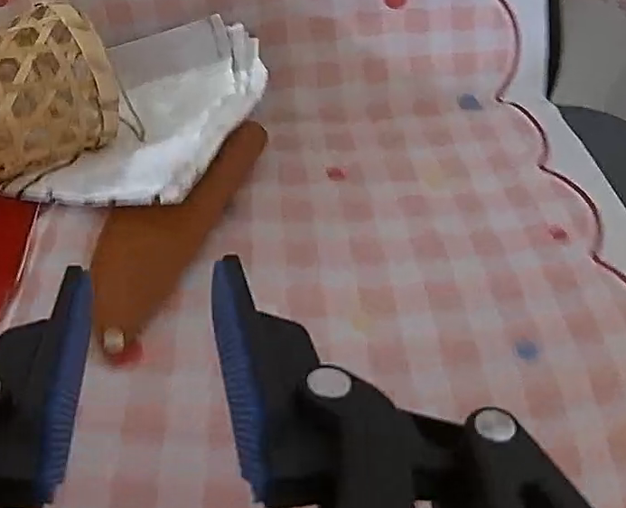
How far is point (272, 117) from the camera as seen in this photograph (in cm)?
33.5

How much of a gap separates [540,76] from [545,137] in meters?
0.05

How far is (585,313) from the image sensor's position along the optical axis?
0.23 meters

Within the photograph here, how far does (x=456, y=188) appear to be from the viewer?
0.961ft

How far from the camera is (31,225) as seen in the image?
0.25 metres

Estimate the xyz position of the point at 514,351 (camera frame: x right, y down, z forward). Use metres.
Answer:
(0.086, 0.043, 0.223)

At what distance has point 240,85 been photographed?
28.3 cm

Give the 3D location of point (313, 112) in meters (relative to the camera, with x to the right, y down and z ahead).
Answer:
(0.001, -0.087, 0.340)

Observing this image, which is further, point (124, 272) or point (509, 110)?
point (509, 110)

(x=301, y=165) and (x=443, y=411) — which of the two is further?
(x=301, y=165)

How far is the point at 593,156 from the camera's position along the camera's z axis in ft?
1.01

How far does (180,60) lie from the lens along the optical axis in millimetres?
299

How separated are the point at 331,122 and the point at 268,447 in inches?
10.98

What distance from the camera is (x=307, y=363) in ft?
0.32

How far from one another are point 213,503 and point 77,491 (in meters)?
0.05

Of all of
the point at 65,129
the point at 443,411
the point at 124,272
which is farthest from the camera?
the point at 65,129

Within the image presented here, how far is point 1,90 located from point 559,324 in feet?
0.92
